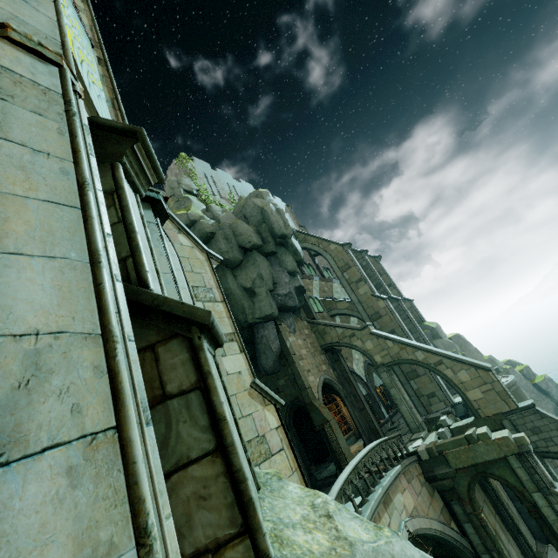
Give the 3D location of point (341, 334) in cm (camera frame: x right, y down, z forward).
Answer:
(492, 437, 2203)

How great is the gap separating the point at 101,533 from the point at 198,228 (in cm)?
2164

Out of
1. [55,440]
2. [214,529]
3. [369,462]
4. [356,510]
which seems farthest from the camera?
[369,462]

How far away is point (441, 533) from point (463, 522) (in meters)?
1.61

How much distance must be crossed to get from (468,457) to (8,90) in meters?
18.4

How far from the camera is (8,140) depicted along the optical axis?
1.87m

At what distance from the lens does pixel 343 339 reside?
71.7 feet

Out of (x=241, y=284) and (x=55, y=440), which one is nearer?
(x=55, y=440)

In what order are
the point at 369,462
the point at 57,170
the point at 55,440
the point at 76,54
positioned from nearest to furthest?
1. the point at 55,440
2. the point at 57,170
3. the point at 76,54
4. the point at 369,462

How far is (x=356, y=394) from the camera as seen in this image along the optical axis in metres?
21.2

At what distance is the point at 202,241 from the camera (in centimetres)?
2130

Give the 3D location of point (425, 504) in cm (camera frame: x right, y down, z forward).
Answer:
(677, 1044, 1293)

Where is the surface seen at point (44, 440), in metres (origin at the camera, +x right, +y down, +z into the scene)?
(-0.97, 0.67, 1.15)

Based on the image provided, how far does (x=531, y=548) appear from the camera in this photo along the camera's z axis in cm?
1466

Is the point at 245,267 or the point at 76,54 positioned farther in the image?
the point at 245,267

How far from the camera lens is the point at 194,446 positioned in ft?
6.46

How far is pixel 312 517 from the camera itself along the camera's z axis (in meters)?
2.06

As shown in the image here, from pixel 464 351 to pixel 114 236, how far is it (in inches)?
1315

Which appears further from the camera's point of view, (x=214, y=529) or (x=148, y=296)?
(x=148, y=296)

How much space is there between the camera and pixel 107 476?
122 cm

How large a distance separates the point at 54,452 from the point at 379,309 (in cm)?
2536

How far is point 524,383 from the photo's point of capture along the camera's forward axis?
27.4 metres

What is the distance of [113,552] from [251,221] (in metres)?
24.4
